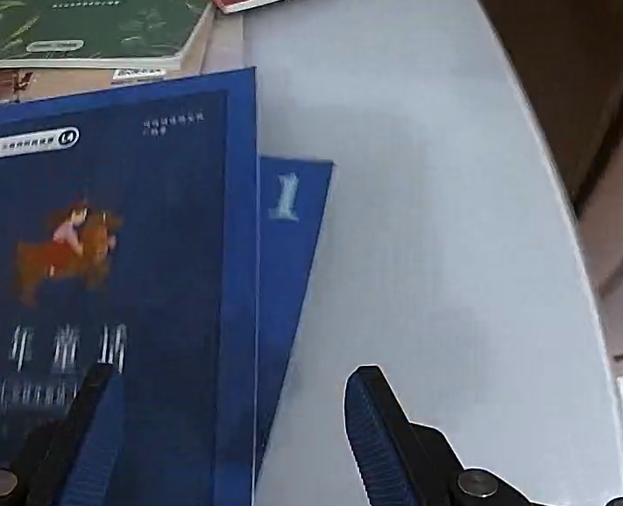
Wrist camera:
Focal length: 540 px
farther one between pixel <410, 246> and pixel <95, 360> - pixel <410, 246>
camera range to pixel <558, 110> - 307 millimetres
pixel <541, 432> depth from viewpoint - 167 millimetres
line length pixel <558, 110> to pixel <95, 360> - 296 millimetres
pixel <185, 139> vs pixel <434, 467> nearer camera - pixel <434, 467>
